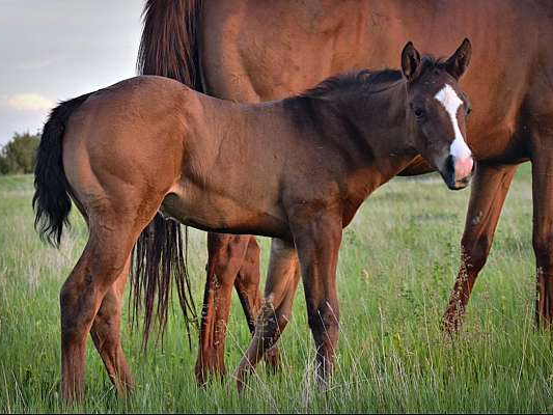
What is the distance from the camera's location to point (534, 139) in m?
13.4

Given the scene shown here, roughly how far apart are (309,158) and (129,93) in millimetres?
1216

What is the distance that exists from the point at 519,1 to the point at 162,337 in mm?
3970

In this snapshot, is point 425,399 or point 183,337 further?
point 183,337

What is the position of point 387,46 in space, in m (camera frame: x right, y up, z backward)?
(0.77, 1.12, -12.50)

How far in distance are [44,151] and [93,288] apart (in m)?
0.79

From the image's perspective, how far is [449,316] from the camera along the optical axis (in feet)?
43.6

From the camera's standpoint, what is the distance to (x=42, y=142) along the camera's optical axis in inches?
373

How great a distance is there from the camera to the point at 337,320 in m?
10.0

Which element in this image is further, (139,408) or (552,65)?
(552,65)

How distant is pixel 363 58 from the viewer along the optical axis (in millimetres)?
12440

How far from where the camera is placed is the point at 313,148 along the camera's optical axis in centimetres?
1017

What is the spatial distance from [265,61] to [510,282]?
5.22 metres

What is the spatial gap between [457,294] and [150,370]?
92.8 inches

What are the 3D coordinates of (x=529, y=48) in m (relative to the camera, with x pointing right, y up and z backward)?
(1.89, 1.19, -13.41)

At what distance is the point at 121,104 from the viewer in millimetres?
9301

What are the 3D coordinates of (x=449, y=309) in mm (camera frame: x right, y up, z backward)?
(1284, -757, -13326)

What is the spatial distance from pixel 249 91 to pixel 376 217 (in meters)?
15.8

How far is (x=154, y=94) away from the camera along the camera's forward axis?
373 inches

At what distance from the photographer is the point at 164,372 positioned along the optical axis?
37.1ft

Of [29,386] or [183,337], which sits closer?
[29,386]

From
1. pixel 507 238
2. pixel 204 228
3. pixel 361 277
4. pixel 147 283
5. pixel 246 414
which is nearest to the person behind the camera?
pixel 246 414

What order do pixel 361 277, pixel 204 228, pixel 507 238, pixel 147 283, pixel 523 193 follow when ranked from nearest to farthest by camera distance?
pixel 204 228 < pixel 147 283 < pixel 361 277 < pixel 507 238 < pixel 523 193
